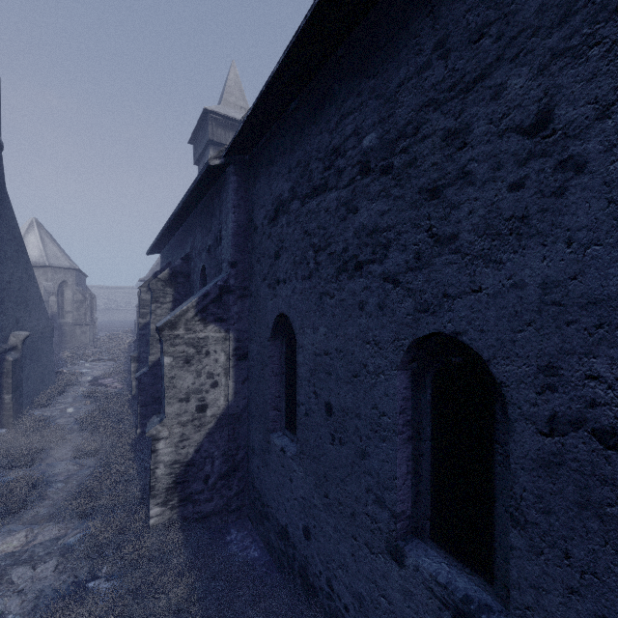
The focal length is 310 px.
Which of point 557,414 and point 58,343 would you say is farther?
point 58,343

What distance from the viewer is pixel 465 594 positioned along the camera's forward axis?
7.77 feet

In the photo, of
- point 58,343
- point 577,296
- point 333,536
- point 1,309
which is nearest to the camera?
point 577,296

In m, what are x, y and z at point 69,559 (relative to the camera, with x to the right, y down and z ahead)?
(-3.93, 4.10, 5.06)

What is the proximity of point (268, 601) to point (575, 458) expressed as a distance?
458 centimetres

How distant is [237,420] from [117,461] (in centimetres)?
423

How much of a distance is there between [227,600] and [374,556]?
8.41ft

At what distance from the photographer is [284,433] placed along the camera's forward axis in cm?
532

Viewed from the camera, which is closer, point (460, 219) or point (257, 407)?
point (460, 219)

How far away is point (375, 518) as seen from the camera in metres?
3.12

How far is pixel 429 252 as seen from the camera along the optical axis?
101 inches

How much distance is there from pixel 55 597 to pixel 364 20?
813cm

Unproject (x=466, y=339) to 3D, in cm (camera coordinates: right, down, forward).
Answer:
(117, 22, 229)

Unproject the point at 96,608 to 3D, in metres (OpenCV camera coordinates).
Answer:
(-2.83, 3.99, 4.11)

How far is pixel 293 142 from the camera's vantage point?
459 centimetres

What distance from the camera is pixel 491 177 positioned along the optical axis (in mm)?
2131

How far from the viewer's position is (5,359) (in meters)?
10.1

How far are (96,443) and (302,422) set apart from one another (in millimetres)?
7835

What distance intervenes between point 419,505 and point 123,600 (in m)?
4.58

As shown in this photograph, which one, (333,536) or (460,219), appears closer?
(460,219)

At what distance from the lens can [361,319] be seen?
10.8 ft

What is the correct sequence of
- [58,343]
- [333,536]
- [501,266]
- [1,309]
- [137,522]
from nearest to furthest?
1. [501,266]
2. [333,536]
3. [137,522]
4. [1,309]
5. [58,343]

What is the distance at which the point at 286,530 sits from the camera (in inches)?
190
